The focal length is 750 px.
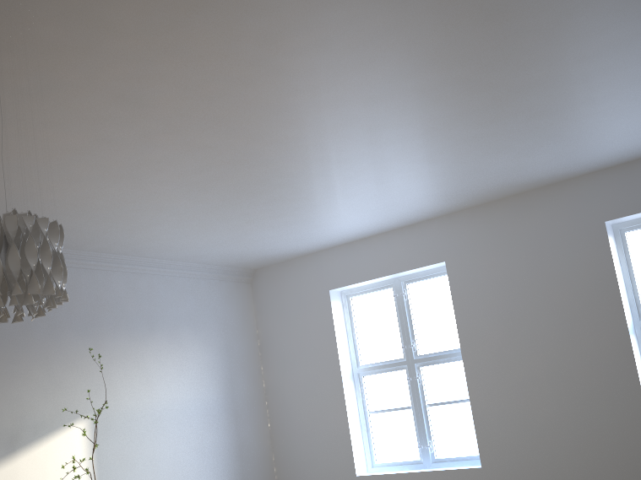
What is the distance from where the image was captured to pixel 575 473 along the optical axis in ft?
18.4

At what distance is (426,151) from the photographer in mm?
4708

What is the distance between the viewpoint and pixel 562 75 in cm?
386

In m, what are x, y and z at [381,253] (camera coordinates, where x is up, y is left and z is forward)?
(-0.12, -0.54, 6.77)

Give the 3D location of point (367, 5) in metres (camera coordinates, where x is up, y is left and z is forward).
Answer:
(0.89, -0.18, 2.90)

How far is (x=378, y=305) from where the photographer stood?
7.02 metres

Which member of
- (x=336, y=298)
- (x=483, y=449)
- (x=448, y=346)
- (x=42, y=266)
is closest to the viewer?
(x=42, y=266)

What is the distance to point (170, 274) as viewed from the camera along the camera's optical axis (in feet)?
21.9

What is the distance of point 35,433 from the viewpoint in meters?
5.19

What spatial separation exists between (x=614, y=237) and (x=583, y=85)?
7.03 feet

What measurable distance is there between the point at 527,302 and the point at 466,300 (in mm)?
508

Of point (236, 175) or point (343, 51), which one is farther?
point (236, 175)

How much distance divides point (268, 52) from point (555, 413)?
391cm

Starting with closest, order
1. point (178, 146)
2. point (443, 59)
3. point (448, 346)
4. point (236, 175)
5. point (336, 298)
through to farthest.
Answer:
point (443, 59)
point (178, 146)
point (236, 175)
point (448, 346)
point (336, 298)

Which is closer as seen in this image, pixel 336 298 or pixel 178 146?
pixel 178 146

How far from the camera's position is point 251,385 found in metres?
7.23

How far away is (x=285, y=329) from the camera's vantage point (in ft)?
23.9

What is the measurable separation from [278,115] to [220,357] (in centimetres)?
367

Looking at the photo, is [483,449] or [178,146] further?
[483,449]

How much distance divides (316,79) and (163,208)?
77.8 inches

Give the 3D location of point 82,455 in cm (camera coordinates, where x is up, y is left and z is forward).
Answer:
(-162, 178, 546)

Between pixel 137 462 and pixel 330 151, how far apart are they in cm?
311

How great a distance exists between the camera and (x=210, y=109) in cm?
360
